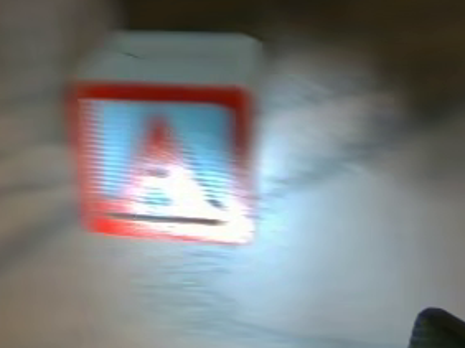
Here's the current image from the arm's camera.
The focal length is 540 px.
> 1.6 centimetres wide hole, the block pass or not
No
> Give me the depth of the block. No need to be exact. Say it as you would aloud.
Nine centimetres
